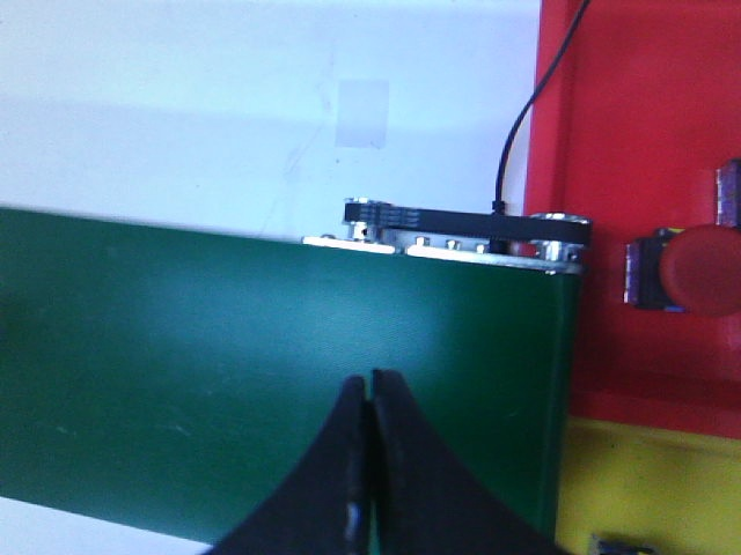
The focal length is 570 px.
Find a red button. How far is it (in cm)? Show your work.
Location: (701, 260)
Opposite edges: (700, 227), (700, 313)
Span in the image = 313 − 227 = 86 px
True span ≈ 3.5 cm
Depth = focal length × true span / span in the image = 570 × 3.5 / 86 = 23.2 cm
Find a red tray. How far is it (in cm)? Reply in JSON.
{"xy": [637, 118], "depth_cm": 31.2}
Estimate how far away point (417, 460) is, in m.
0.080
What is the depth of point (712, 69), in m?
0.307
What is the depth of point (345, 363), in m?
0.264
